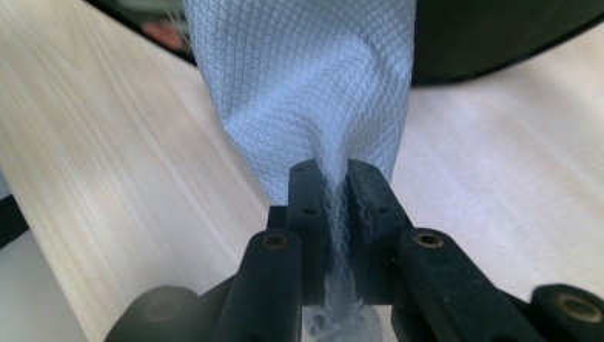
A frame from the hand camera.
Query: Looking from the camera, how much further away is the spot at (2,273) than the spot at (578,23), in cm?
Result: approx. 11.7 cm
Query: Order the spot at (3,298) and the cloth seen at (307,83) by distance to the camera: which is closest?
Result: the cloth seen at (307,83)
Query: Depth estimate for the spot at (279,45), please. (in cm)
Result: approx. 10.3 cm
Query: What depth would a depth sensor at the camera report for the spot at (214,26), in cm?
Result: approx. 9.7 cm
